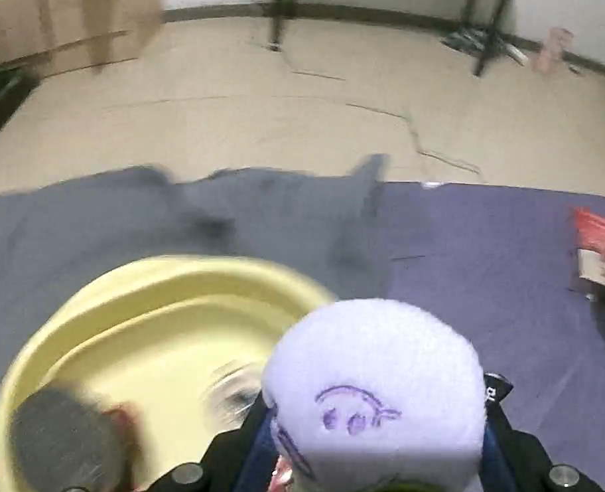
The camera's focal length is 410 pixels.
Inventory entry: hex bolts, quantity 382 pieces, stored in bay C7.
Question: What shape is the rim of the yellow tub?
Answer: Rounded, like a circle or oval

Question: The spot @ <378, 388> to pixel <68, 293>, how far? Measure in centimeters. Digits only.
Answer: 28.1

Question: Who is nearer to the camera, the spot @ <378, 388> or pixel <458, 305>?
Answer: spot @ <378, 388>

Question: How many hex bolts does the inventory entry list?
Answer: 382 pieces

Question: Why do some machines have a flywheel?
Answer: A flywheel stores rotational energy and helps keep the machine's speed steady.

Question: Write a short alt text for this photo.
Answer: Gripper holding a pale plush item beside a yellow tub

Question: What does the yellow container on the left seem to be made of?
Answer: It seems to be made of plastic.

